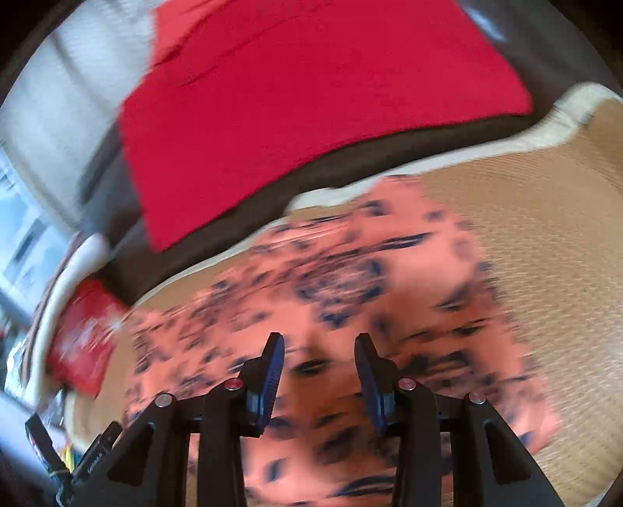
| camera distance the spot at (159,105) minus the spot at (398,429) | 12 inches |
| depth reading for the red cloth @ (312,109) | 13 inches |
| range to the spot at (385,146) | 13 inches |
